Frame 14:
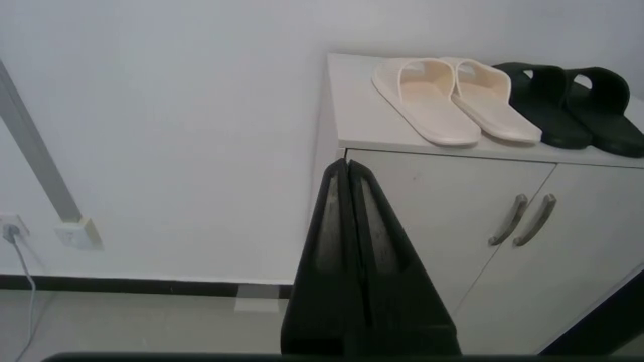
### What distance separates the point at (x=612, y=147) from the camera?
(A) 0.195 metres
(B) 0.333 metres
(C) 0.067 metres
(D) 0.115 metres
B

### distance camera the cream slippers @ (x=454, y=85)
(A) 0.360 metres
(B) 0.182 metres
A

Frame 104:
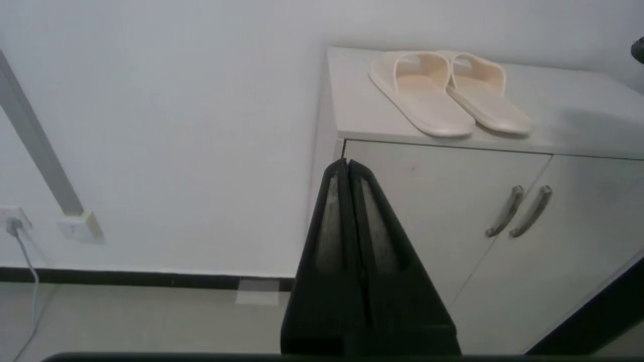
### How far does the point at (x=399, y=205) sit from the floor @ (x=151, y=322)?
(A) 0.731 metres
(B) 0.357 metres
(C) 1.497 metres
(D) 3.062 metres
A

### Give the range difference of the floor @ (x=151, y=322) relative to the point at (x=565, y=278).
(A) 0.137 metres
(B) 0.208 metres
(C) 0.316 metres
C

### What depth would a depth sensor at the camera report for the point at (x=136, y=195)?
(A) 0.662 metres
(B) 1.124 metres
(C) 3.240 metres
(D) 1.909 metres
A

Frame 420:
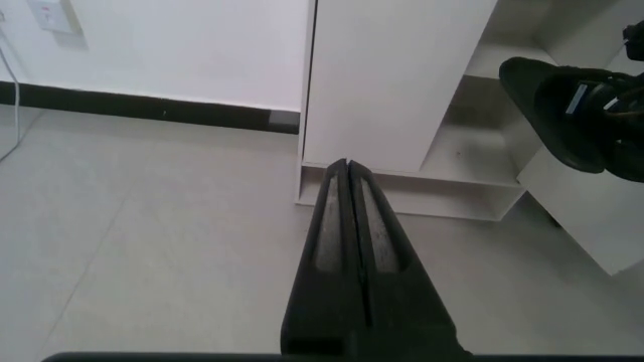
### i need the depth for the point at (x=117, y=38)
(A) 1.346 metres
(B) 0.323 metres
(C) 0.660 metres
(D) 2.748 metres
C

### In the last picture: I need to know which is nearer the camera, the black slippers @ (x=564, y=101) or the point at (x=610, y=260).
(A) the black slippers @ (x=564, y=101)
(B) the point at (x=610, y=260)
A

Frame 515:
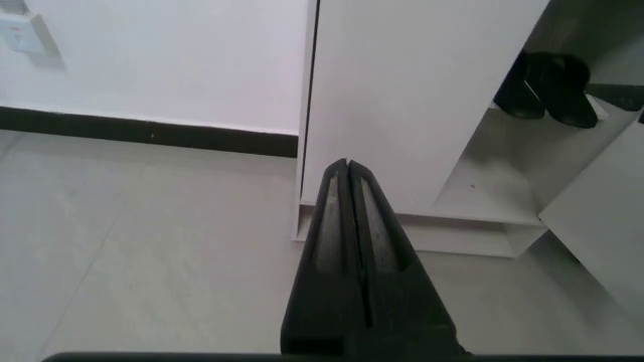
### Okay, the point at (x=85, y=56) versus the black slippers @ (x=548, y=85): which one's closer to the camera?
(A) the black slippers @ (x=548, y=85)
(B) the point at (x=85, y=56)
A

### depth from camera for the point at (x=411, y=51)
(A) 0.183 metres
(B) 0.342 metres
B

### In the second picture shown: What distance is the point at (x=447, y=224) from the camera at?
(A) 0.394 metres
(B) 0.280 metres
A

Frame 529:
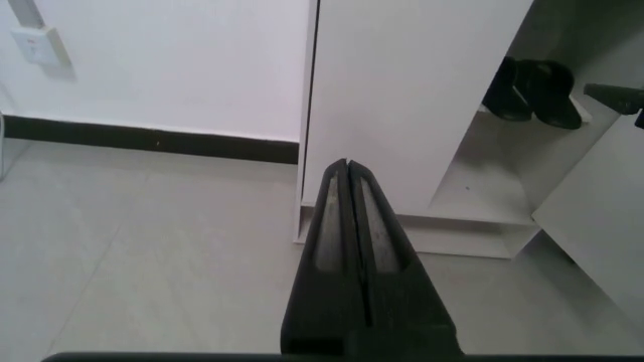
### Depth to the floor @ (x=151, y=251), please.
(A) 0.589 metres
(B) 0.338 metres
A

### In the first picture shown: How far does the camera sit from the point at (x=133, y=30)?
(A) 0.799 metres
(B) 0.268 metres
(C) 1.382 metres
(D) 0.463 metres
D

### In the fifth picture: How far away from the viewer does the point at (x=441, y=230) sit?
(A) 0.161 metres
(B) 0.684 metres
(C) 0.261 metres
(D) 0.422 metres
B

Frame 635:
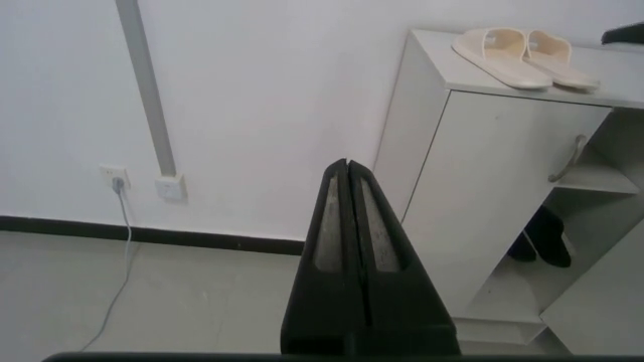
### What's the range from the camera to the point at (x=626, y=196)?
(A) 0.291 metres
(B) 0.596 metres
B

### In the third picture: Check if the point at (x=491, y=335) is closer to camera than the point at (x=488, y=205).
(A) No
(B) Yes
B

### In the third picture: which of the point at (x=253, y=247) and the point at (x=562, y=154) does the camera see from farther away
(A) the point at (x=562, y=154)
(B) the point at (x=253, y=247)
B

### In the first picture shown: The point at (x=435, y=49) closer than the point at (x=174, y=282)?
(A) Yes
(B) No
A

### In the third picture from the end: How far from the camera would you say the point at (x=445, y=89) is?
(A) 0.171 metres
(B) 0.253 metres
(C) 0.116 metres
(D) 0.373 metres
D

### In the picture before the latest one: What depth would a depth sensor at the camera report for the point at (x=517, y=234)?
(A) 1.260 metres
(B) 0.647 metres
B

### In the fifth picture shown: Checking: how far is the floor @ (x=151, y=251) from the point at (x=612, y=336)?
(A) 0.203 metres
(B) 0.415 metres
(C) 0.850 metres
C

